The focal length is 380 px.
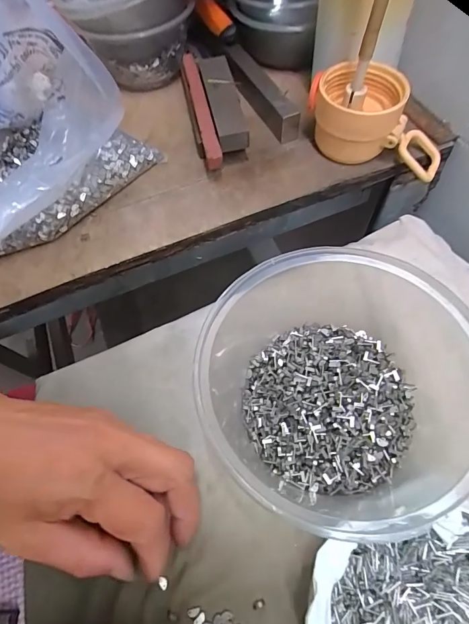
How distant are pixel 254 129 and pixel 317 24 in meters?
0.093

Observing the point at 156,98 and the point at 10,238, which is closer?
the point at 10,238

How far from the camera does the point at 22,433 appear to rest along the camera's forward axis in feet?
0.565

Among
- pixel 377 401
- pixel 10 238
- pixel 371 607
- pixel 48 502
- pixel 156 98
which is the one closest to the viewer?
pixel 48 502

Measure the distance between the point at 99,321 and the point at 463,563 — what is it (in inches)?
11.98

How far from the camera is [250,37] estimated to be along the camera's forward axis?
0.336m

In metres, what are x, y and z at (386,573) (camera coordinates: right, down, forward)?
(0.077, 0.132, 0.191)

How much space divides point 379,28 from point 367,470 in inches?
10.82

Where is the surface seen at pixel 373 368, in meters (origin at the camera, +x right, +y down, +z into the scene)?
(0.084, 0.034, 0.229)

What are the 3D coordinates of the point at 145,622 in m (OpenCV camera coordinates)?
(-0.045, 0.158, 0.192)

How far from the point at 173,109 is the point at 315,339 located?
0.269m

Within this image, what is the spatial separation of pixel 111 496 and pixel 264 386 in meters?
0.111

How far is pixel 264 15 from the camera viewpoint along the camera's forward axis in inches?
12.70

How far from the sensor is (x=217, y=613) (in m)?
0.191

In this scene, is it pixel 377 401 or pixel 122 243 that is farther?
pixel 122 243

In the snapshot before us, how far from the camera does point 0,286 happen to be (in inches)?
10.65

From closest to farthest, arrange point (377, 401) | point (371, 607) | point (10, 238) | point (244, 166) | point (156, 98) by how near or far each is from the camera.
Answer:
1. point (371, 607)
2. point (377, 401)
3. point (10, 238)
4. point (244, 166)
5. point (156, 98)

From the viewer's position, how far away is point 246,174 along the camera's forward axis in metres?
0.311

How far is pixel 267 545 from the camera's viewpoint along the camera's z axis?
8.01 inches

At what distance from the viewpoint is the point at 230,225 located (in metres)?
0.288

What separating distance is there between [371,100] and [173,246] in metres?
0.195

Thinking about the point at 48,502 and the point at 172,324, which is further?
the point at 172,324

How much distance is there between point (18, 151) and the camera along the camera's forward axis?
0.321 m
